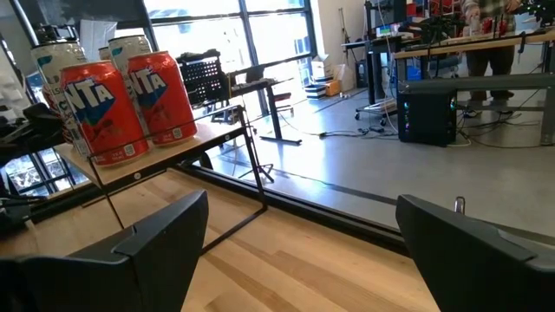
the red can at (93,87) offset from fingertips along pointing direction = 0.223 m
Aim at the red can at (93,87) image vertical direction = up
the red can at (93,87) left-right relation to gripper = left
